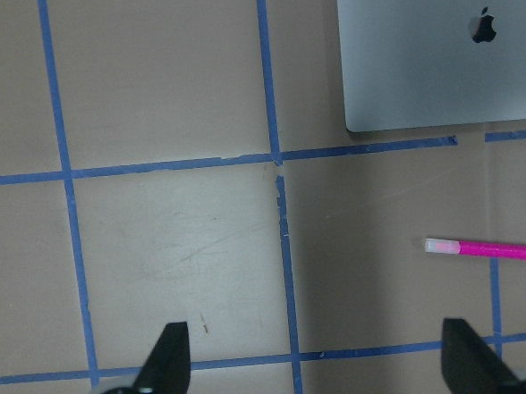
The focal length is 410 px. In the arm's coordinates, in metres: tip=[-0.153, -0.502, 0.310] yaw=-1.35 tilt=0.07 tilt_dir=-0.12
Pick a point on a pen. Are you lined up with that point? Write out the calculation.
Pen: at (484, 248)
Spot straight below the gripper: (287, 217)
Gap right in the picture ≈ 0.224 m
Gap up in the picture ≈ -0.041 m
Picture right, in the arm's axes = (cos(yaw), sin(yaw)) = (cos(-1.35), sin(-1.35)) = (0.219, -0.976)
Picture up, in the arm's axes = (-sin(yaw), cos(yaw)) = (0.976, 0.219)
Move = gap right * picture right + gap up * picture up = 0.224 * (0.219, -0.976) + (-0.041) * (0.976, 0.219) = (0.009, -0.228) m
Target = tip + move = (-0.153, -0.502) + (0.009, -0.228) = (-0.144, -0.730) m
Length of the move = sqrt(0.009^2 + (-0.228)^2) = 0.228 m
Lined up (within 0.02 m)? 0.228 >= 0.02, so no
